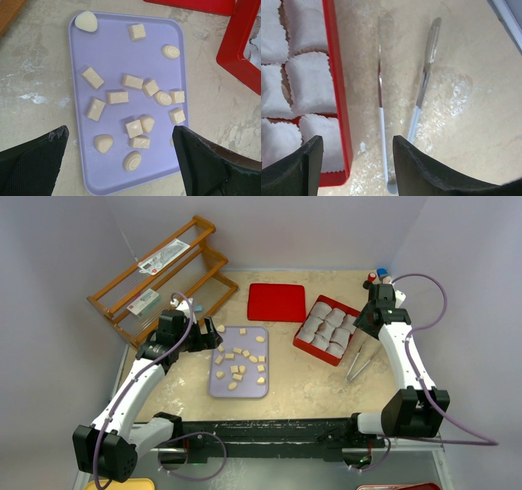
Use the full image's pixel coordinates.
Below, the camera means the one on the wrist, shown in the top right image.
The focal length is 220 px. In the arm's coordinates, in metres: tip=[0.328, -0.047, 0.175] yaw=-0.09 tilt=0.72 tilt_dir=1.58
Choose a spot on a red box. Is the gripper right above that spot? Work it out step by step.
Red box: at (336, 93)
Going straight down, the gripper lands at: (368, 107)
Gap right in the picture ≈ -0.034 m
Gap up in the picture ≈ 0.023 m
Picture right, in the arm's axes = (cos(yaw), sin(yaw)) = (cos(-0.09), sin(-0.09)) = (0.996, -0.090)
Picture up, in the arm's axes = (-sin(yaw), cos(yaw)) = (0.090, 0.996)
Move = gap right × picture right + gap up × picture up = -0.034 × (0.996, -0.090) + 0.023 × (0.090, 0.996) = (-0.032, 0.026) m
Target = tip + move = (0.328, -0.047) + (-0.032, 0.026) = (0.296, -0.021) m
Distance to move = √((-0.032)² + 0.026²) = 0.041 m
Lined up (within 0.02 m)? 0.041 ≥ 0.02, so no
